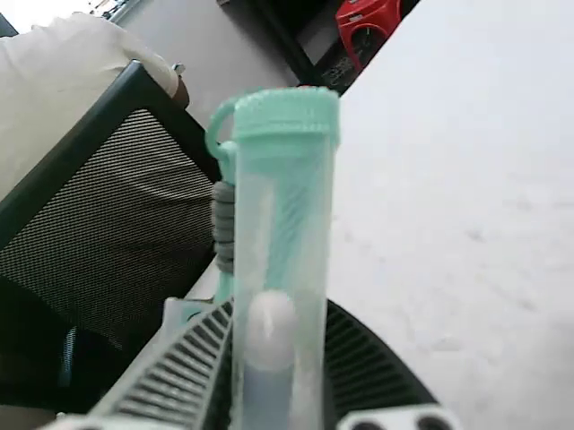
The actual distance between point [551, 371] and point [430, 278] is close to 69mm.
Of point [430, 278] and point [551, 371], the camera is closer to point [551, 371].
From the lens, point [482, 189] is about 228mm away.
